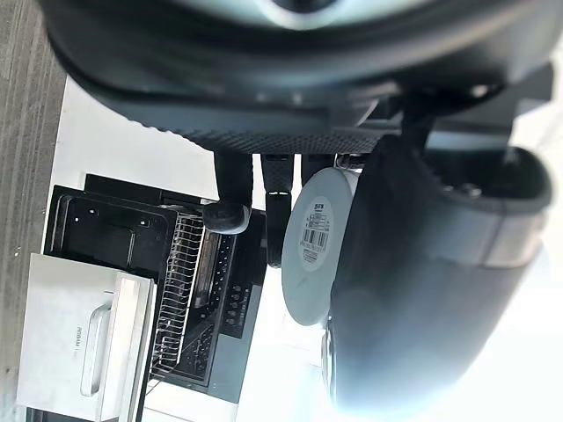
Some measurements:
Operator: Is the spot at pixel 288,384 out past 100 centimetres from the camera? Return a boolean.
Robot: False
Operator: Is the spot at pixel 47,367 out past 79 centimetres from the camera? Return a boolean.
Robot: False
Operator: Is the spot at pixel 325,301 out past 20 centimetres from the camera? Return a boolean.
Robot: False
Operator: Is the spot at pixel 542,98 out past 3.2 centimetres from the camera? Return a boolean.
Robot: True
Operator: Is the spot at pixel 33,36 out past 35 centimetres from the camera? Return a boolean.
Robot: True
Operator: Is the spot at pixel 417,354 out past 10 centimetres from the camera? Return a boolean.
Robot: False
